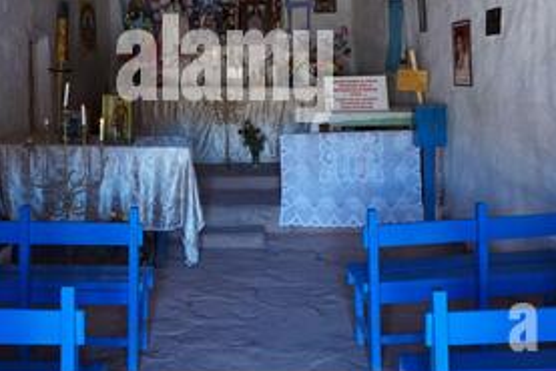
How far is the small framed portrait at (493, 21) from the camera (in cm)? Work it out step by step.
Endpoints: (493, 7), (493, 35)
Real size ≈ 20.2 cm
Apparent size = 35 - 7 = 28 px
Focal length ≈ 730 px
Distance from the camera = focal length · real size / apparent size = 730 · 20.2 / 28 = 526.6 cm
